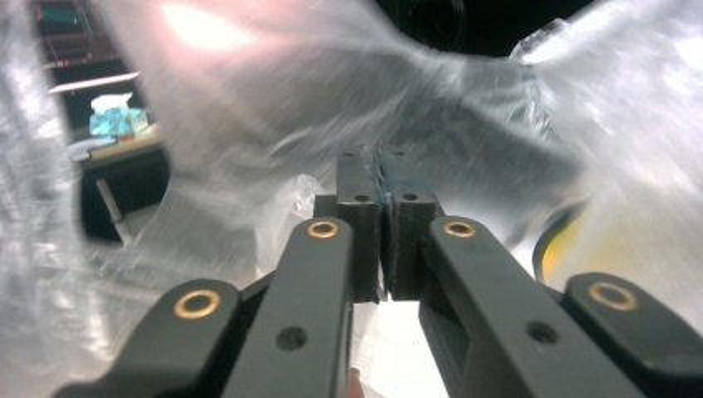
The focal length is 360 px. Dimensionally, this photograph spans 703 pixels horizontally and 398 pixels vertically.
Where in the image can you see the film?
[251, 125]

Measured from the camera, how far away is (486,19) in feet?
3.765

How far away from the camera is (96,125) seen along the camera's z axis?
1.042 metres

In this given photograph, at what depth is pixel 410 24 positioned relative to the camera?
4.231ft

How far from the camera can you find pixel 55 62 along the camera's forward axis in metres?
1.118

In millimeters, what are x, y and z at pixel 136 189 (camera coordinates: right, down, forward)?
(-810, -33, 1356)

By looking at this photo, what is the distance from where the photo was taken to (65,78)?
1142 millimetres

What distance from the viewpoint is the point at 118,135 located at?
1.041 meters

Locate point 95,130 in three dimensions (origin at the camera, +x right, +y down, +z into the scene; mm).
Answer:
(-745, -200, 1042)

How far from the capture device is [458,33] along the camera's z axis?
4.033 feet

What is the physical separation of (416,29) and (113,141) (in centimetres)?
105.4

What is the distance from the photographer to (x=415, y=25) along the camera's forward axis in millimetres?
1291
